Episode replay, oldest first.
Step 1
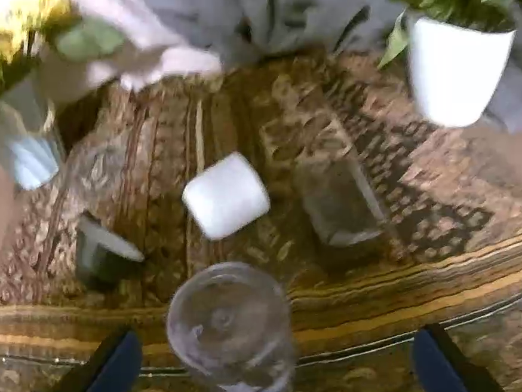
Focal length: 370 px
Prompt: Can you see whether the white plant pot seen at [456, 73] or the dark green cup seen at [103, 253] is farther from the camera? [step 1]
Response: the white plant pot

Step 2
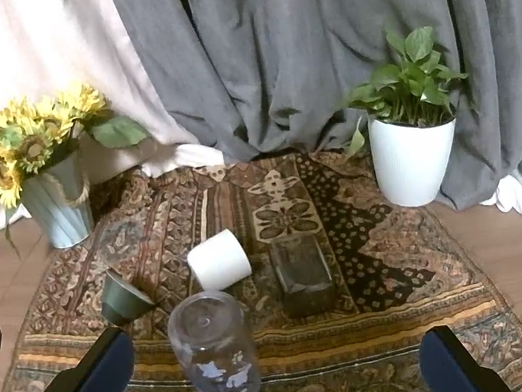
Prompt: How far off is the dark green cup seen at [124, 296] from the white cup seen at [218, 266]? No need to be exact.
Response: 12 cm

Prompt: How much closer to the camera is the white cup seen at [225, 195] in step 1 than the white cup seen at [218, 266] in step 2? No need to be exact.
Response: 12 cm

